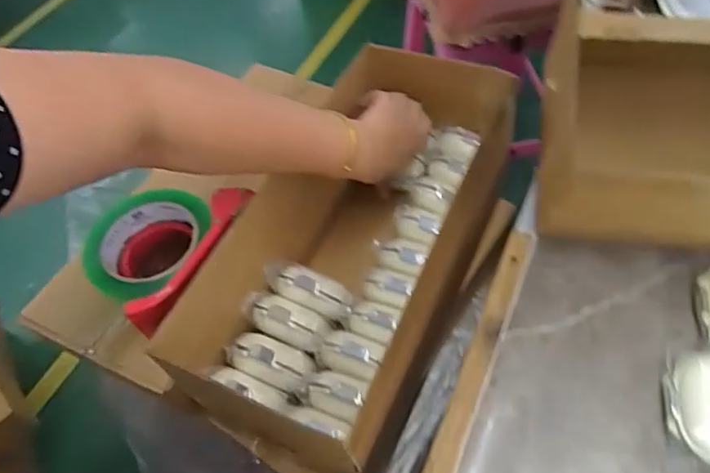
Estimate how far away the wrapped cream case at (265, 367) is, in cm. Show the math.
Edge pixels: (232, 343), (308, 378)
Real size ≈ 7.4 cm
Size in pixels = √((308 − 232)² + (378 − 343)²) = 84 px
Focal length ≈ 530 px
Depth = focal length × real size ÷ size in pixels = 530 × 7.4 ÷ 84 = 46.7 cm
